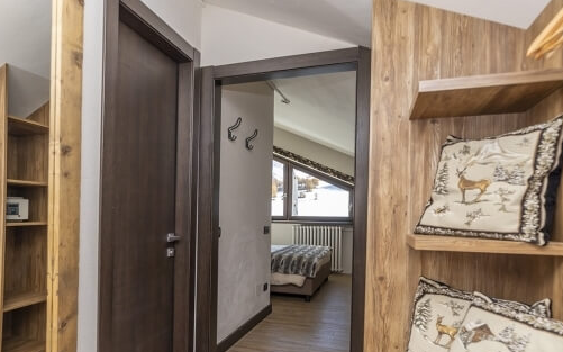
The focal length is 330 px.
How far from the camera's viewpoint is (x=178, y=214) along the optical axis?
7.58 feet

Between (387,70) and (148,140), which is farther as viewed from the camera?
(148,140)

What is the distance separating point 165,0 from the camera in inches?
84.4

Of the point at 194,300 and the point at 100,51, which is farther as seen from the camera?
the point at 194,300

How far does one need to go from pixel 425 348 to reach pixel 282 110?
13.6 feet

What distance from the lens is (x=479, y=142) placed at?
127cm

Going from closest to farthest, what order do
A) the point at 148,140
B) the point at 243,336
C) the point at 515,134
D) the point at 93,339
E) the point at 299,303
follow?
the point at 515,134 < the point at 93,339 < the point at 148,140 < the point at 243,336 < the point at 299,303

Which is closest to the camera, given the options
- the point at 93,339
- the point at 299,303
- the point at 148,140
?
the point at 93,339

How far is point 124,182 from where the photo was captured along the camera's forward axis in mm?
1875

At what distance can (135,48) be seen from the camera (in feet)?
6.58

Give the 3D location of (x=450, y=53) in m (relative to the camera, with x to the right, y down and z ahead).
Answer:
(0.71, -0.50, 1.46)

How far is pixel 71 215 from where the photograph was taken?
4.60ft

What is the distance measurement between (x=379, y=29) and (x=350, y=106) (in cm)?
241

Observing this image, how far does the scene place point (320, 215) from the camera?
6.83 metres

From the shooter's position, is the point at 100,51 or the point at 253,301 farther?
the point at 253,301

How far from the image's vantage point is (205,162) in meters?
2.39

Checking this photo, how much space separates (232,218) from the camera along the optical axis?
2.89 m

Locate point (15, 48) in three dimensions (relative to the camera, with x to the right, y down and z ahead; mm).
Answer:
(-982, -459, 1290)

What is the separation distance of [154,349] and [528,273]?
2.10 meters

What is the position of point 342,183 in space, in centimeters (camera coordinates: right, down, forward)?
(121, 19, 674)

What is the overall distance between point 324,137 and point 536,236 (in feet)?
17.0

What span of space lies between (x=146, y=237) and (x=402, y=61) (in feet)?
5.57

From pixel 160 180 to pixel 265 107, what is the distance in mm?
1689
